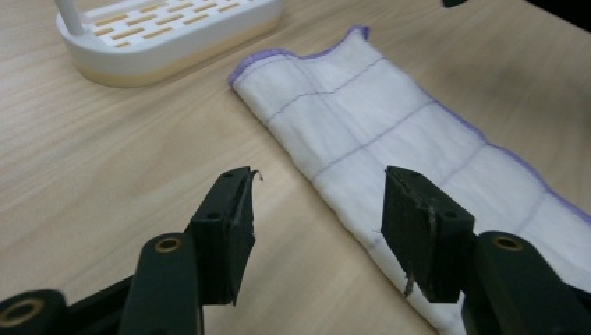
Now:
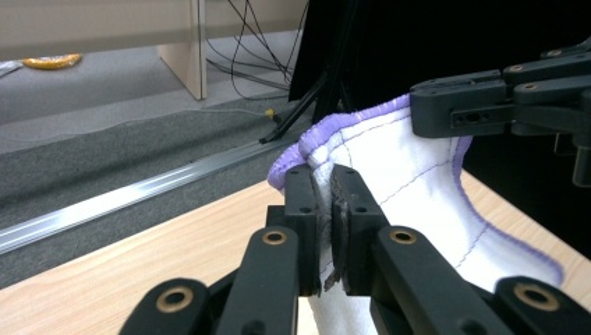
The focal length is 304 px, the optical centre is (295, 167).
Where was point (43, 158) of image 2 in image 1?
out of view
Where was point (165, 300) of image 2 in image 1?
on the gripper
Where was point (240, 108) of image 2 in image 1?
out of view
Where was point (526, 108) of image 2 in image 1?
moved
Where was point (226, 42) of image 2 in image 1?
out of view
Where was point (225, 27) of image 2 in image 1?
out of view
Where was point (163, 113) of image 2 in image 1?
out of view
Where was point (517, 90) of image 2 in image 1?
moved
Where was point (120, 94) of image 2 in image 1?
out of view
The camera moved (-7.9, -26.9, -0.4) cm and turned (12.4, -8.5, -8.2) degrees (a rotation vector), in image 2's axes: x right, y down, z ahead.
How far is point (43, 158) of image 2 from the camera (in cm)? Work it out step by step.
Match in image 1: out of view, so can't triangulate
Depth by eye ≈ 116.5 cm
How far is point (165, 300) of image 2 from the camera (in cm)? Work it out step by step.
Match in image 1: it moves with the camera, so can't triangulate
Depth by eye ≈ 5.5 cm
